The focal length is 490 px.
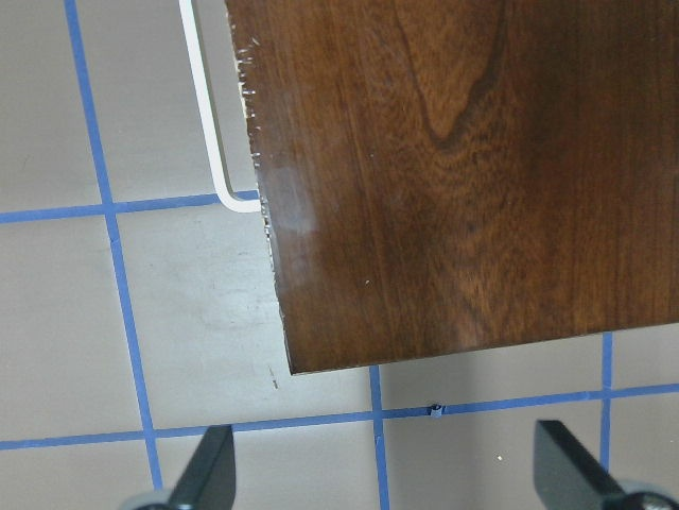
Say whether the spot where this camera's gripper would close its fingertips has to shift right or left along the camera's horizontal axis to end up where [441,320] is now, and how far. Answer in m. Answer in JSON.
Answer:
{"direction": "right", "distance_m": 0.042}

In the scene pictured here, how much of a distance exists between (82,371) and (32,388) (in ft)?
0.186

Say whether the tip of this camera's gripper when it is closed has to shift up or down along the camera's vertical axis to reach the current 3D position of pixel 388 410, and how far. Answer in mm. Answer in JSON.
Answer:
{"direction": "down", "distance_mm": 103}

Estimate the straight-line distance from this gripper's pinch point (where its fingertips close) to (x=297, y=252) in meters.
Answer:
0.124

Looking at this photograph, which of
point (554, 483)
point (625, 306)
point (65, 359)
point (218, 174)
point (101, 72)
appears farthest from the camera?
point (65, 359)

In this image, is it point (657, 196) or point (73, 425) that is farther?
point (73, 425)

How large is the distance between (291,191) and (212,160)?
8.1 centimetres

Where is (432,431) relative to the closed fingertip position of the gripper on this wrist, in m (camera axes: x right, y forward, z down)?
(0.083, 0.360, 0.127)

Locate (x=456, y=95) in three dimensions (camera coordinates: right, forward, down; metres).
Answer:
(0.057, 0.246, -0.081)

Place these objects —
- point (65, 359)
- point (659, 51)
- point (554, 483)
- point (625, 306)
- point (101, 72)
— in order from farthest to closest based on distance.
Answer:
1. point (65, 359)
2. point (101, 72)
3. point (625, 306)
4. point (659, 51)
5. point (554, 483)

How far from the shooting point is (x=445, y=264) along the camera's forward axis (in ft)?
0.866

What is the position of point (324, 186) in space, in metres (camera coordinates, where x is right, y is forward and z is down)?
(-0.009, 0.255, -0.037)

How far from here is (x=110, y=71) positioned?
1.465ft

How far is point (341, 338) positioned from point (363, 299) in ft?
0.084

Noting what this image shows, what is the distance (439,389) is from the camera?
0.511 metres

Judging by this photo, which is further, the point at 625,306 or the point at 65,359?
the point at 65,359

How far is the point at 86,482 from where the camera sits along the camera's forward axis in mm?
526

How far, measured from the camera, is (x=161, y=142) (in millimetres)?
459

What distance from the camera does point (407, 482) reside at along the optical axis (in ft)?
1.744

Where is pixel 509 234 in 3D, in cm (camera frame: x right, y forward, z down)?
(8.9, 26.1, -1.2)

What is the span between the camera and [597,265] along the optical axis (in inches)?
10.44

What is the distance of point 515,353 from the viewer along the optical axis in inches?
19.90

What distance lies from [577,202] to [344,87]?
0.135m

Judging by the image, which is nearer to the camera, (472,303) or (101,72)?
(472,303)

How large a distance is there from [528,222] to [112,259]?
15.37 inches

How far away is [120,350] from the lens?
1.633 feet

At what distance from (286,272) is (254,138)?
7.1 cm
